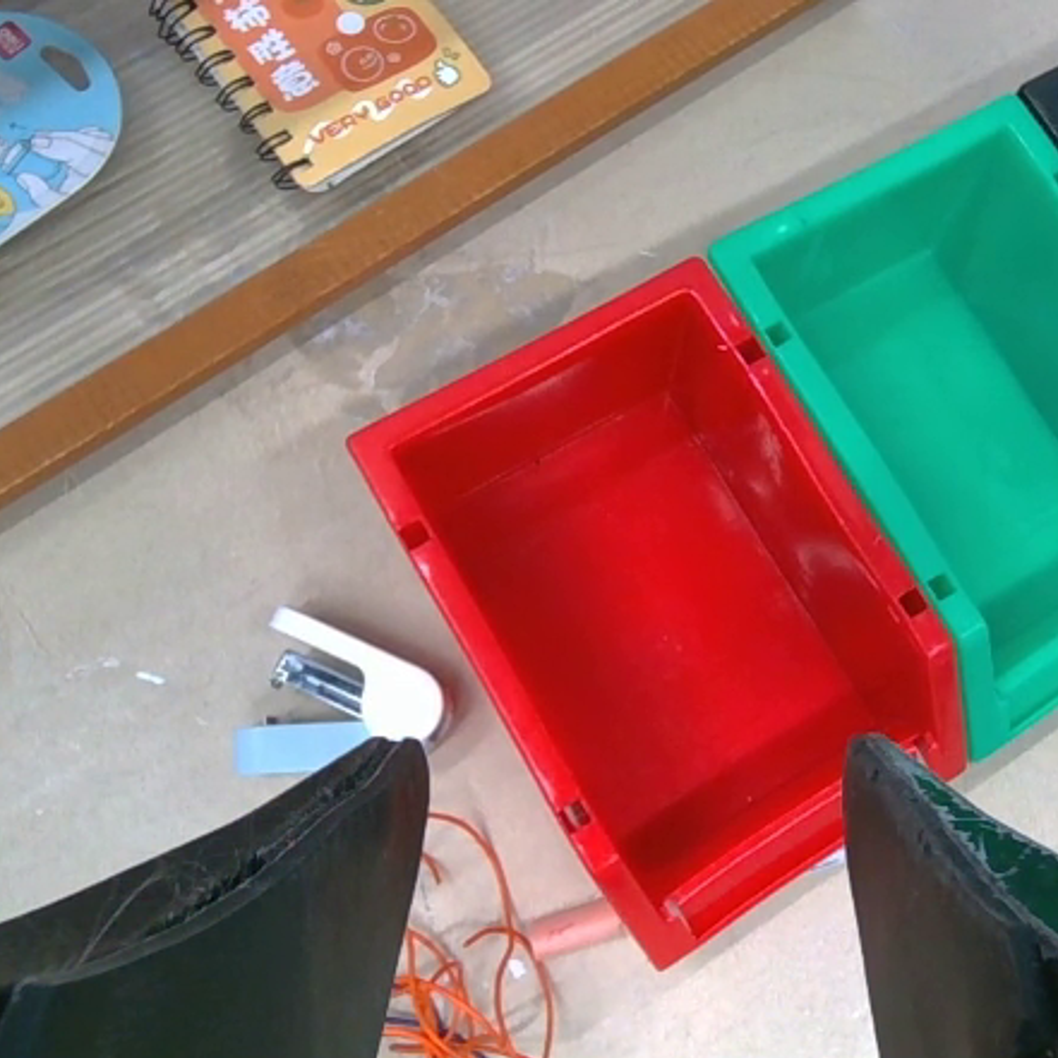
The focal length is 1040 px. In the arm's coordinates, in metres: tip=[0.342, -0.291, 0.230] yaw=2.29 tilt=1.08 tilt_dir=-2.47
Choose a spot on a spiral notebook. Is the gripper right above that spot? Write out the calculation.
Spiral notebook: pixel (341, 73)
Where the gripper would land: (601, 809)
Error right in the image ~ -0.098 m
Error up in the image ~ 0.252 m
Image right, in the arm's axes = (cos(yaw), sin(yaw)) = (cos(2.29), sin(2.29)) = (-0.659, 0.752)
Image up, in the arm's axes = (-sin(yaw), cos(yaw)) = (-0.752, -0.659)
Move = error right * image right + error up * image up = -0.098 * (-0.659, 0.752) + 0.252 * (-0.752, -0.659) = (-0.125, -0.240) m
Target = tip + move = (0.342, -0.291) + (-0.125, -0.240) = (0.217, -0.531) m
Length of the move = sqrt((-0.125)**2 + (-0.240)**2) = 0.271 m
Lined up (within 0.02 m)? 0.271 >= 0.02, so no
